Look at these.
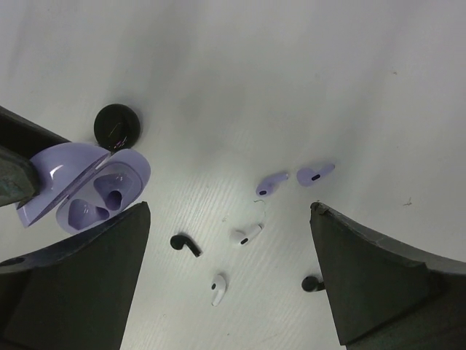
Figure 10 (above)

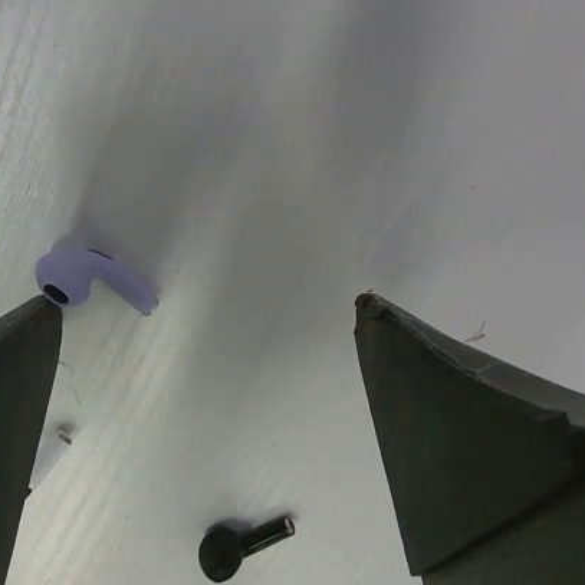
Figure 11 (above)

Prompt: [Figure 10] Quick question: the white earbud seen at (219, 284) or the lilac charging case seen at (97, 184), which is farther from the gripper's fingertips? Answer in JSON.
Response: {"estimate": "white earbud"}

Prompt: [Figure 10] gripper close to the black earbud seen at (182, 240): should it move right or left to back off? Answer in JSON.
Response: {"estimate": "right"}

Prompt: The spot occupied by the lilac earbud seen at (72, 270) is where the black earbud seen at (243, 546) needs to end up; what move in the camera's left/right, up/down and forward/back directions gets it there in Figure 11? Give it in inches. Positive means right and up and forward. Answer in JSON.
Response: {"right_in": -1.8, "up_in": 3.7, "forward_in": -1.5}

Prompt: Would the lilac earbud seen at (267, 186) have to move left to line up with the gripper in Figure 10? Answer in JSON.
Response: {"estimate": true}

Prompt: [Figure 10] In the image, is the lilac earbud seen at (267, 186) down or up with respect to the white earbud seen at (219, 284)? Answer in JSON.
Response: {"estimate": "up"}

